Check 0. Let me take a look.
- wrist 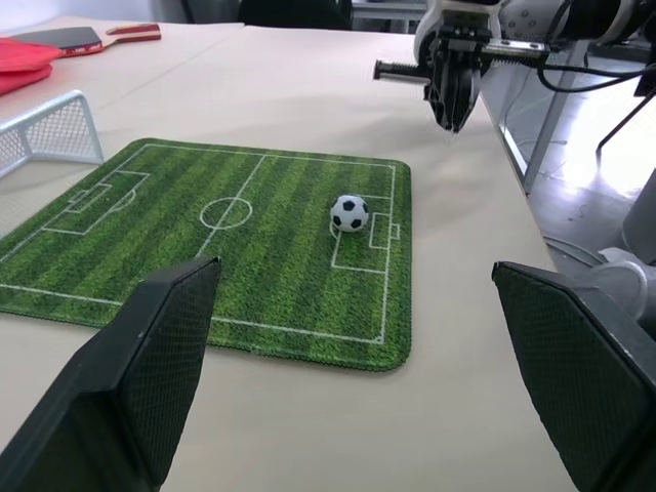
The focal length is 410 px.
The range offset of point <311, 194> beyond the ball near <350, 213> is 1.8 inches.
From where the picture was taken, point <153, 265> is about 8.7 inches away.
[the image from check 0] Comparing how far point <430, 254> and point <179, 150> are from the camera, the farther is point <179, 150>.
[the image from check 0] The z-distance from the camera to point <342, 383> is 6.8 inches.
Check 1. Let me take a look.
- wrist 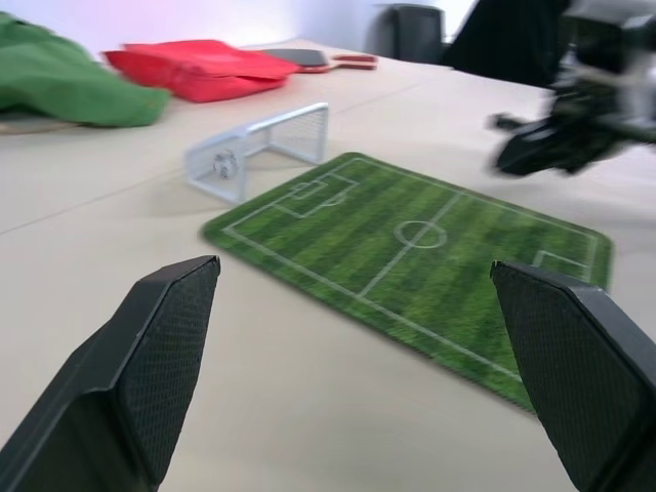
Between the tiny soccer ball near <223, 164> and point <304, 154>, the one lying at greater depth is point <304, 154>.
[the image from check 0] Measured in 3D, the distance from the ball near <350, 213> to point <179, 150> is 7.0 inches.
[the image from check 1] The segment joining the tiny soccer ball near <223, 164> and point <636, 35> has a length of 11.4 inches.
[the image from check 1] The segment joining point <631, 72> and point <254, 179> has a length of 10.7 inches.
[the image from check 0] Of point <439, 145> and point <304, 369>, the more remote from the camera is point <439, 145>.
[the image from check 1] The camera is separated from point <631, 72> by 10.1 inches.
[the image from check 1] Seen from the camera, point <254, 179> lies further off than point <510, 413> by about 6.2 inches.
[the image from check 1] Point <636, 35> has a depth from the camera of 9.6 inches.
